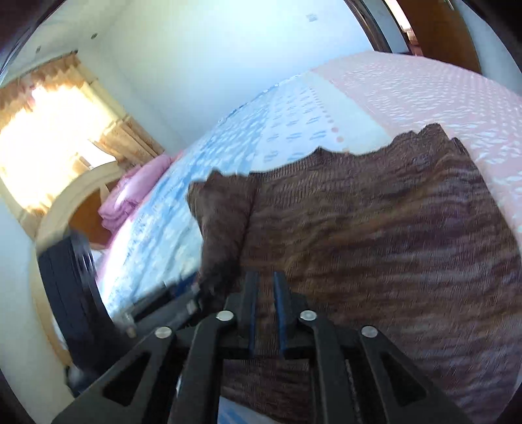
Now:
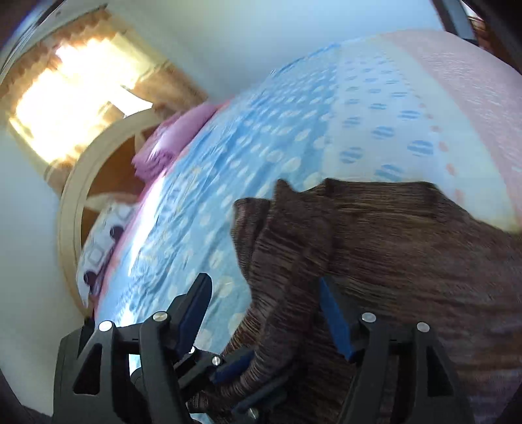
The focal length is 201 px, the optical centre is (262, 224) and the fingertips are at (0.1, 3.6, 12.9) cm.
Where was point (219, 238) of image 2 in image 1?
[181, 239]
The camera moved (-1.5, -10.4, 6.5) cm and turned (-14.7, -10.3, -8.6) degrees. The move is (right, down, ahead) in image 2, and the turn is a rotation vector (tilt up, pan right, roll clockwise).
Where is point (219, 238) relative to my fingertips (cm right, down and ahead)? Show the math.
Match in image 1: (181, 239)
Lens distortion: small
With the camera's turn undone = (181, 239) rotated by (14.7, 10.3, 8.6) degrees = (222, 178)
Disparity in y = 178 − 238 = -60 px
Pixels from centre = 178 − 224 = -46 px
Depth = (focal length × move down − pixels from centre × move ahead) ÷ disparity = (201 × (-10.4) − (-46) × 6.5) ÷ (-60) = (-2090.4 − (-299)) ÷ (-60) = -1791.4 ÷ (-60) = 29.9 cm
Right of the camera ≈ -6.6 cm
Down from the camera ≈ 2.2 cm
Offset = (right, down, depth) − fingertips = (-6.6, 2.2, 29.9) − (0.1, 3.6, 12.9) = (-6.7, -1.4, 17.0) cm
Would the fingertips close on that exact spot? no
